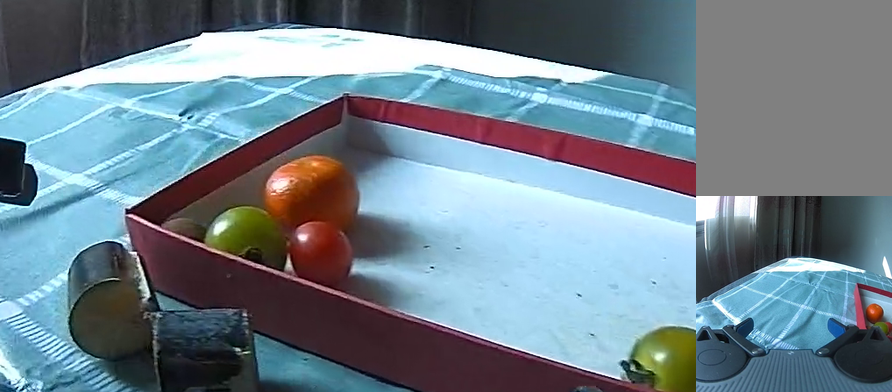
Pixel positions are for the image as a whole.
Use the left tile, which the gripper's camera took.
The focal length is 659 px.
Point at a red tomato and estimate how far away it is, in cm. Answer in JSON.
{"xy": [319, 251], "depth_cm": 25.7}
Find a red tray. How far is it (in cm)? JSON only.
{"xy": [488, 357], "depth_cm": 19.2}
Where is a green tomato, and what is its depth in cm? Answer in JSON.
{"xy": [678, 359], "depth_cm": 19.1}
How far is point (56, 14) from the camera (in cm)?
83.4
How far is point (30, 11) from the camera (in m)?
0.806
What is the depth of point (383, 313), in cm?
20.3
